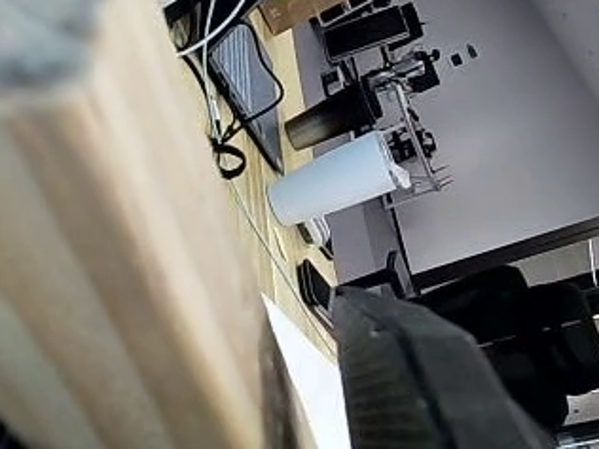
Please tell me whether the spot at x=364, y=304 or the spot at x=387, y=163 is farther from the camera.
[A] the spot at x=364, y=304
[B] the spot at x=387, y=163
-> B
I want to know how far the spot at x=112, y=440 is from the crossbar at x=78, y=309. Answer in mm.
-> 17 millimetres.
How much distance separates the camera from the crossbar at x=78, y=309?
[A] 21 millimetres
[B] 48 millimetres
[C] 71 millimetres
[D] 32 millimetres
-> B
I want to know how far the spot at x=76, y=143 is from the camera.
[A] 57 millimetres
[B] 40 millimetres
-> B
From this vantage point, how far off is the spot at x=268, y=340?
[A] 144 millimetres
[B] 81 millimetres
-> B
